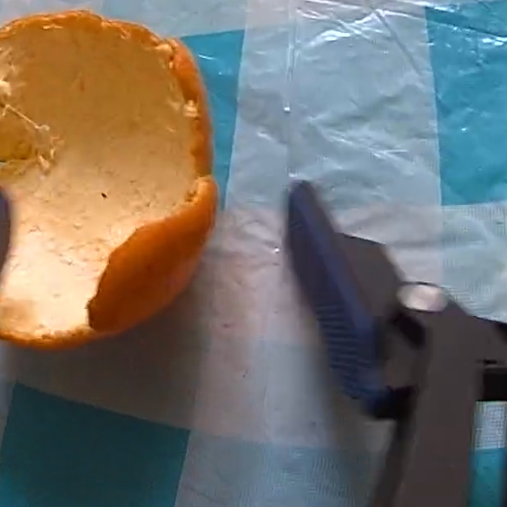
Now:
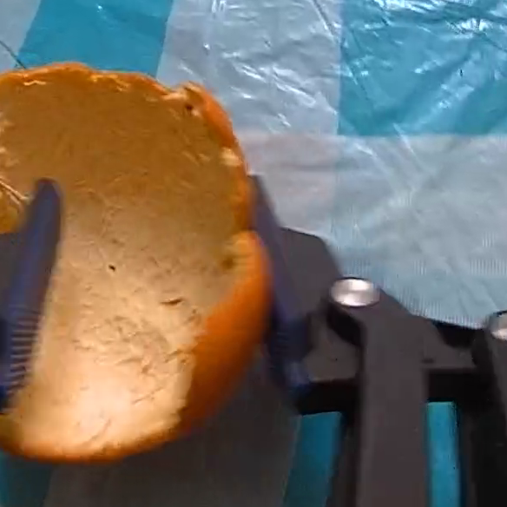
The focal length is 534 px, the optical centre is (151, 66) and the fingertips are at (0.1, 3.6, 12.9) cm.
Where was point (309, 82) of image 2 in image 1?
[405, 144]
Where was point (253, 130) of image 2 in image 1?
[353, 207]
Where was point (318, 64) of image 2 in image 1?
[413, 122]
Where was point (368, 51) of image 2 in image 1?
[465, 102]
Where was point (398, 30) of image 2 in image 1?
[495, 75]
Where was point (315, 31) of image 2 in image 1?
[405, 82]
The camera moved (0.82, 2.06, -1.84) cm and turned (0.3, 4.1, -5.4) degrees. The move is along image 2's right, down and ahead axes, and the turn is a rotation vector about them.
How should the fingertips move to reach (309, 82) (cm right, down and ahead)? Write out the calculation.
Match in image 1: (405, 144)
Lens distortion: too large to triangulate
Depth ≈ 13.9 cm
Right of the camera = (x - centre x) * depth / focal length = (309 - 151) * 13.9 / 534 = 4.1 cm
Down from the camera = (y - centre y) * depth / focal length = (82 - 66) * 13.9 / 534 = 0.4 cm
Offset = (right, down, depth) - fingertips = (4.1, 0.4, 13.9) - (0.1, 3.6, 12.9) = (4.0, -3.2, 1.0) cm
Would closing now pinch that exact spot? no
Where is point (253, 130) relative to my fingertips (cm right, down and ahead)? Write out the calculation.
Match in image 1: (353, 207)
Lens distortion: too large to triangulate
Depth ≈ 13.7 cm
Right of the camera = (x - centre x) * depth / focal length = (253 - 151) * 13.7 / 534 = 2.6 cm
Down from the camera = (y - centre y) * depth / focal length = (130 - 66) * 13.7 / 534 = 1.6 cm
Offset = (right, down, depth) - fingertips = (2.6, 1.6, 13.7) - (0.1, 3.6, 12.9) = (2.5, -2.0, 0.8) cm
Would closing now pinch that exact spot? maybe
